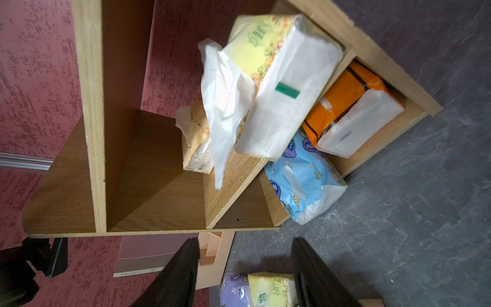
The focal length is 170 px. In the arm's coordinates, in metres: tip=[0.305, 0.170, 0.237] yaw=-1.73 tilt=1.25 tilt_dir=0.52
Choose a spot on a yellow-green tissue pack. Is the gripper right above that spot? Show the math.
Yellow-green tissue pack: at (271, 291)
Going straight down, the gripper lands at: (420, 236)
Error right in the image ≈ -0.205 m
Error up in the image ≈ -0.093 m
Image right, in the arm's axes = (cos(yaw), sin(yaw)) = (cos(-1.73), sin(-1.73)) = (-0.159, -0.987)
Image up, in the arm's axes = (-sin(yaw), cos(yaw)) = (0.987, -0.159)
Move = error right · image right + error up · image up = -0.205 · (-0.159, -0.987) + (-0.093) · (0.987, -0.159) = (-0.059, 0.217) m
Target = tip + move = (0.305, 0.170) + (-0.059, 0.217) = (0.246, 0.387) m
Length of the move = √((-0.059)² + 0.217²) = 0.225 m
Lined up (within 0.02 m)? 0.225 ≥ 0.02, so no
